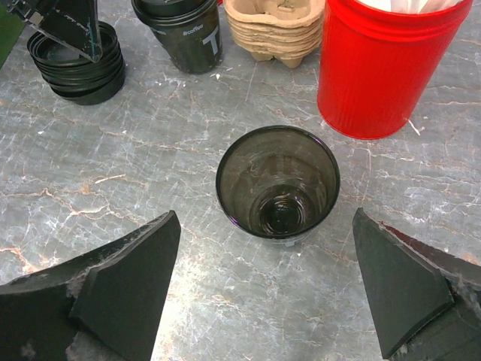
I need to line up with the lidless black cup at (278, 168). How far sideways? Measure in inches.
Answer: Right 0.4 in.
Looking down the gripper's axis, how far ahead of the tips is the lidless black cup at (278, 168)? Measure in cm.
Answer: About 11.4 cm.
